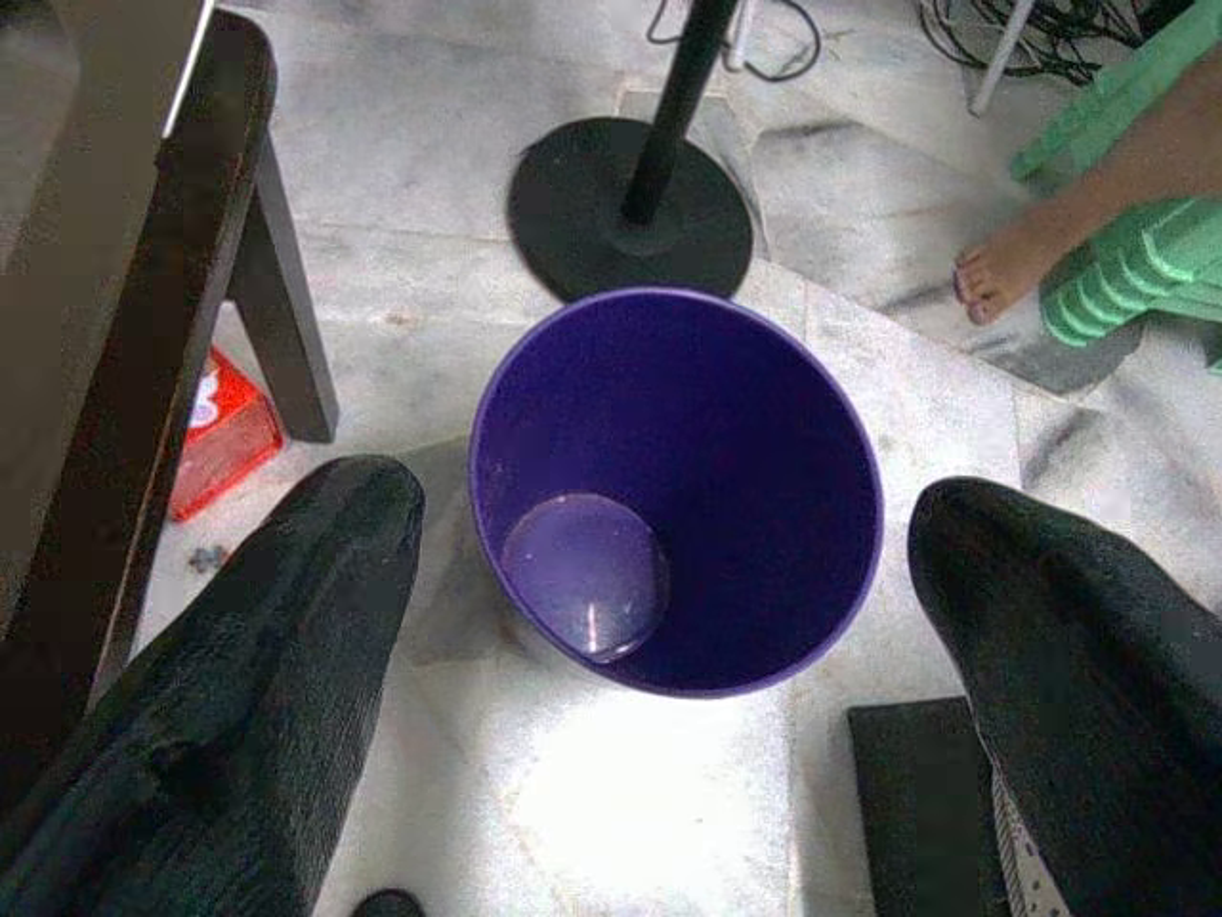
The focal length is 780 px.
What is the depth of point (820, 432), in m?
0.55
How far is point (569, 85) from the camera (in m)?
0.96
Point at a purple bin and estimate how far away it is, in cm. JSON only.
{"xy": [690, 593], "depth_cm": 71.8}
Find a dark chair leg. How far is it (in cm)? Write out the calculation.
Position in the image: (270, 291)
Endpoints: (238, 304), (306, 287)
Size in pixels = √((306 - 238)² + (304 - 287)²) = 70 px
Real size ≈ 4.6 cm
Distance = focal length × real size / size in pixels = 780 × 4.6 / 70 = 51.3 cm
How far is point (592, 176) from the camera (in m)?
0.89
